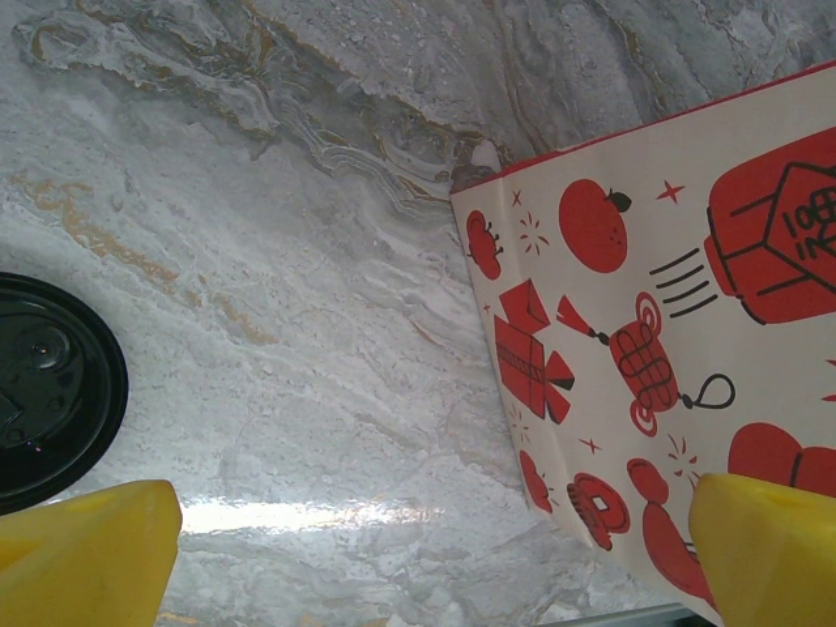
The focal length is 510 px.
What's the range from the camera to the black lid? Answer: 208 mm
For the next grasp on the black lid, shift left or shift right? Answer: left
